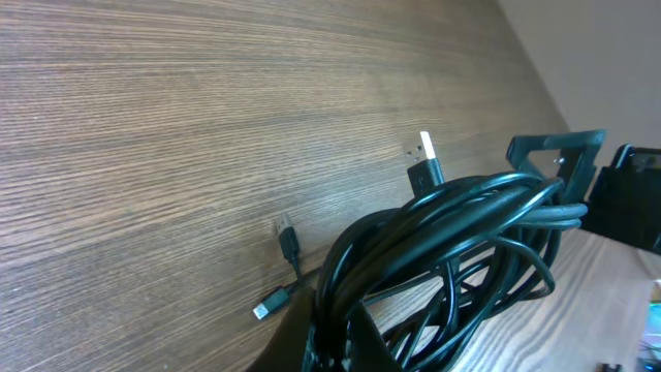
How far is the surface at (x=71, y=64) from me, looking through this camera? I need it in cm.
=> 19.8 cm
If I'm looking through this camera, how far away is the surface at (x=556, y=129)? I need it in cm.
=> 66.9 cm
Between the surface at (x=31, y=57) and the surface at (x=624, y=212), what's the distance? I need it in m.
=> 0.368 m
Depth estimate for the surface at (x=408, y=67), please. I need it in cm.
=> 42.1 cm
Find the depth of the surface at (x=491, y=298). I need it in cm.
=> 11.6 cm
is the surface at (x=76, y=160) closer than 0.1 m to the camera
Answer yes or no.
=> no
